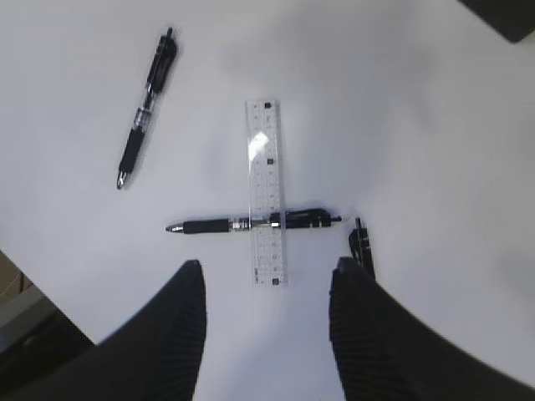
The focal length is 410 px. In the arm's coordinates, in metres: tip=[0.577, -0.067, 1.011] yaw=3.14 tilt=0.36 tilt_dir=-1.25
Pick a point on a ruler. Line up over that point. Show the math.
Ruler: at (266, 192)
Going straight down, the gripper lands at: (291, 191)
Offset right in the image ≈ -0.021 m
Offset up in the image ≈ 0.000 m
Image right, in the arm's axes = (cos(yaw), sin(yaw)) = (cos(3.14), sin(3.14)) = (-1.000, 0.002)
Image up, in the arm's axes = (-sin(yaw), cos(yaw)) = (-0.002, -1.000)
Move = offset right × image right + offset up × image up = -0.021 × (-1.000, 0.002) + 0.000 × (-0.002, -1.000) = (0.021, 0.000) m
Target = tip + move = (0.577, -0.067) + (0.021, 0.000) = (0.598, -0.067) m
Length of the move = √(0.021² + 0.000²) = 0.021 m
Lined up before the move (within 0.02 m)? 0.021 ≥ 0.02, so no
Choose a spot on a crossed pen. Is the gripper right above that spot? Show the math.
Crossed pen: at (251, 223)
Going straight down, the gripper lands at: (291, 191)
Offset right in the image ≈ -0.033 m
Offset up in the image ≈ -0.026 m
Image right, in the arm's axes = (cos(yaw), sin(yaw)) = (cos(3.14), sin(3.14)) = (-1.000, 0.002)
Image up, in the arm's axes = (-sin(yaw), cos(yaw)) = (-0.002, -1.000)
Move = offset right × image right + offset up × image up = -0.033 × (-1.000, 0.002) + (-0.026) × (-0.002, -1.000) = (0.033, 0.026) m
Target = tip + move = (0.577, -0.067) + (0.033, 0.026) = (0.610, -0.041) m
Length of the move = √(0.033² + 0.026²) = 0.042 m
Lined up (within 0.02 m)? 0.042 ≥ 0.02, so no
